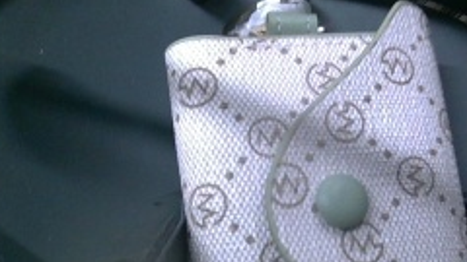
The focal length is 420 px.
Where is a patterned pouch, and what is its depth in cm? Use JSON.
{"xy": [325, 231], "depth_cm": 8.0}
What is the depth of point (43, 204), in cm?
18.0
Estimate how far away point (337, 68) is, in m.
0.086
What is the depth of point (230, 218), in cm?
8.1
